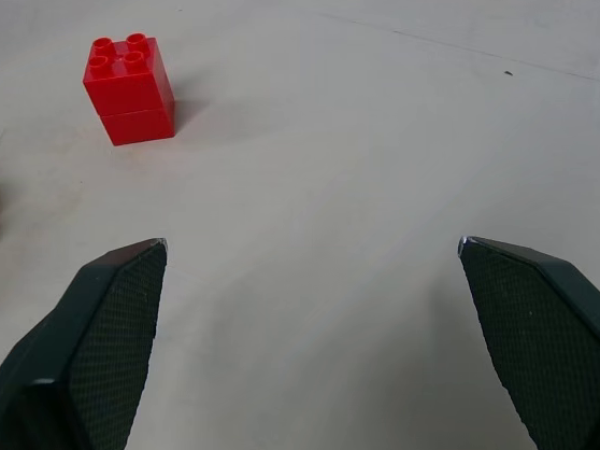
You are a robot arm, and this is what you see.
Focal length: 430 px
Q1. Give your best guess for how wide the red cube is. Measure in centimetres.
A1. 3.6 cm

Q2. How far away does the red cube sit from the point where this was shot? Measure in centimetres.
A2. 17.9 cm

